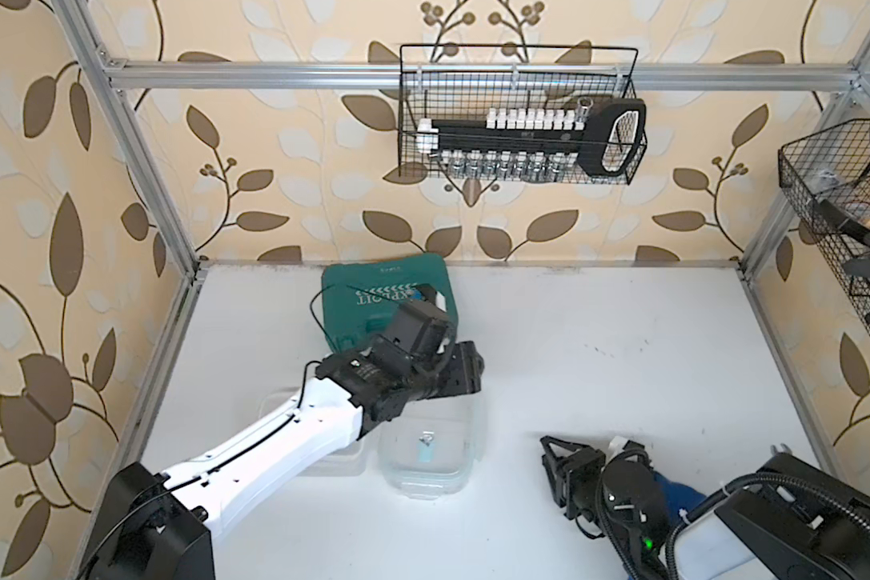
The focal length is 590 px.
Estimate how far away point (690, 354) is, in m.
1.09
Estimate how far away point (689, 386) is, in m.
1.05
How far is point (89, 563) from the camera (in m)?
0.46
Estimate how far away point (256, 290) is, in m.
1.21
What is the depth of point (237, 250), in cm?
125.2
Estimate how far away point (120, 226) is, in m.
1.04
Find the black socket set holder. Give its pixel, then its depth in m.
(512, 146), 0.866 m
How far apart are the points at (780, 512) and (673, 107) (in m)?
0.70
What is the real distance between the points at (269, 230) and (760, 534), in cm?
100.8
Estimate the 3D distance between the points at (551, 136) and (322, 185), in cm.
46.0
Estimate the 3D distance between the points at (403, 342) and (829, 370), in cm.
84.4
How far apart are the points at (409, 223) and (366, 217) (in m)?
0.09
